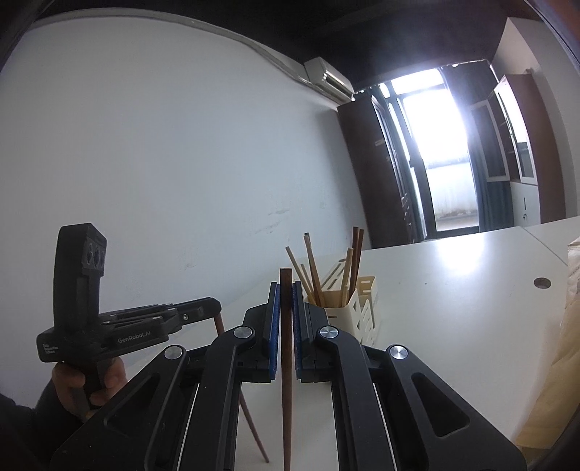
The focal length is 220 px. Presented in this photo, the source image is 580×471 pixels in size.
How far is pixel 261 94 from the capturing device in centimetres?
122.8

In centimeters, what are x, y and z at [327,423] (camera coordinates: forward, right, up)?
(22.9, 5.2, -26.2)

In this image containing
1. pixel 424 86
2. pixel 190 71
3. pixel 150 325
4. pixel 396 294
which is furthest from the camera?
pixel 424 86

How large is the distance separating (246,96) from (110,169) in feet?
2.959

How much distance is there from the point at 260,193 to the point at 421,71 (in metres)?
2.891

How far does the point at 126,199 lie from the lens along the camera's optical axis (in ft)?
2.001

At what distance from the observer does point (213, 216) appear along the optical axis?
0.893 meters

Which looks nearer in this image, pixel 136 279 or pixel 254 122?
pixel 136 279

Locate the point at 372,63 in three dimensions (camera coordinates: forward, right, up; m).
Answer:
(2.084, 1.075, 2.258)

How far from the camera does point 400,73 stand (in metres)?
2.120

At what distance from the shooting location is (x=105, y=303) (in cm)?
50.8

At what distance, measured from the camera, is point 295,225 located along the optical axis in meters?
1.324

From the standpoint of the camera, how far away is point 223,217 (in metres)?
0.932

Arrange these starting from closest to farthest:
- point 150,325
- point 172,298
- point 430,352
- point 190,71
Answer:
1. point 150,325
2. point 430,352
3. point 172,298
4. point 190,71

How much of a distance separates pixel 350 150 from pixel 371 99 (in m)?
0.619

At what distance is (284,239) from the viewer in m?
1.220

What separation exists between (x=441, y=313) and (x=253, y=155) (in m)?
1.088

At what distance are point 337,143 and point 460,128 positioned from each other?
6.096 ft

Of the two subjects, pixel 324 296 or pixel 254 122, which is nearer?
pixel 324 296

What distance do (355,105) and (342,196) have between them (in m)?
1.055

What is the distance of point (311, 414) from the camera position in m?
0.255

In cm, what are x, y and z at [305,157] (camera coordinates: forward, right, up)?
(151.9, 11.0, 56.9)

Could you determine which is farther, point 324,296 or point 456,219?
point 456,219
